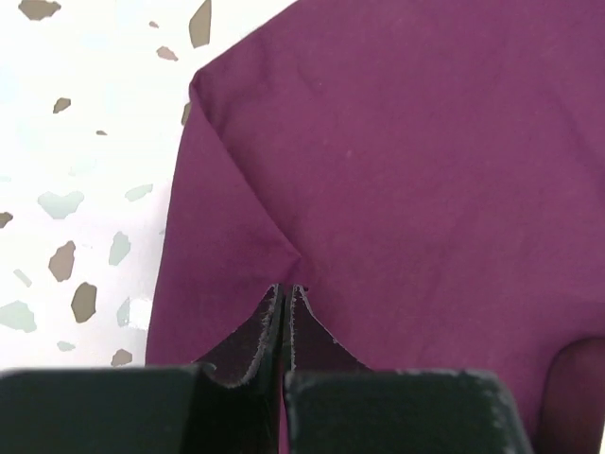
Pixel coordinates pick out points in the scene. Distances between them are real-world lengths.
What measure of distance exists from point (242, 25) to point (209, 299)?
0.138 metres

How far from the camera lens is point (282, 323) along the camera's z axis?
0.106 m

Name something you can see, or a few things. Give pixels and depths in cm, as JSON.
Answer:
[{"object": "cloth", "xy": [378, 161], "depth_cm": 19.0}]

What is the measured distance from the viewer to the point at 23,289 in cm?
18.2

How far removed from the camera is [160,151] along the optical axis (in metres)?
0.184

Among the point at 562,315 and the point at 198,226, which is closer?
the point at 198,226

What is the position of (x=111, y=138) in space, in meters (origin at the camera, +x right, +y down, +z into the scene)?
(-0.099, -0.046, 0.182)

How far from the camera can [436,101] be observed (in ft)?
0.627

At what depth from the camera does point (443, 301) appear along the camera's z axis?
0.637 feet

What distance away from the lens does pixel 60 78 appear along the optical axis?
0.180 metres

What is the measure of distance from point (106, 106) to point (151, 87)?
2.4cm

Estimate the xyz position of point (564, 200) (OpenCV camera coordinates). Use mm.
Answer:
(139, -16, 197)

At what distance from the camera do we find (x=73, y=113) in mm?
181

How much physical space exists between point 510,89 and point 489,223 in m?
0.072

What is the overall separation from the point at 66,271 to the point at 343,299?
0.140 meters

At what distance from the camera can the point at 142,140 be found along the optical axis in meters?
0.183

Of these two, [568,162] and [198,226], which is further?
[568,162]

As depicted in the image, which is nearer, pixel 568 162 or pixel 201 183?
pixel 201 183
